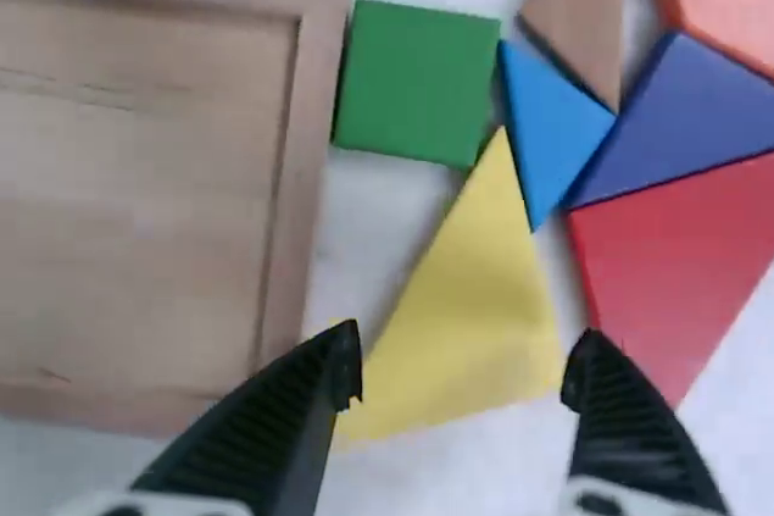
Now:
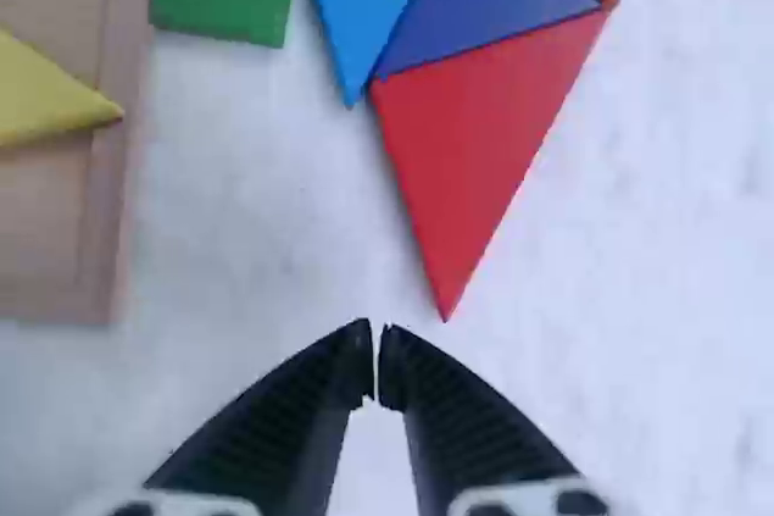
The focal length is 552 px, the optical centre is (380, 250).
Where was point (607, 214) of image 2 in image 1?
out of view
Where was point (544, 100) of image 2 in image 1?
[763, 233]
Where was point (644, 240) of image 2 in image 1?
out of view
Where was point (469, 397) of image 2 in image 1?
on the gripper
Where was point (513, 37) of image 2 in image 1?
[735, 162]
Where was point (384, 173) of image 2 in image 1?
[568, 300]
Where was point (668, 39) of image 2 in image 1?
out of view
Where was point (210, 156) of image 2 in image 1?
[381, 273]
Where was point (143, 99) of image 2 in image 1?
[318, 217]
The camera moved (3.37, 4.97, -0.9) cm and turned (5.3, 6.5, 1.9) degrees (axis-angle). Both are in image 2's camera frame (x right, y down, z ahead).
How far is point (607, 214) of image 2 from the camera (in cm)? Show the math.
Same point in image 1: out of view, so can't triangulate
Estimated depth ≈ 16.9 cm
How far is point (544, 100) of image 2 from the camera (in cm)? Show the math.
Same point in image 1: (763, 233)
Lens distortion: small
Without the rotation = (763, 233) rotated by (-5.3, -6.5, -1.9) degrees = (677, 273)
Parallax in y = 273 - 100 = 173 px
Pixels from centre = 273 - 250 = 23 px
Depth = (focal length × move down - pixels from centre × move ahead) / parallax = (552 × 4.97 - 23 × (-0.9)) / 173 = (2743.44 - (-20.7)) / 173 = 2764.14 / 173 = 16.0 cm
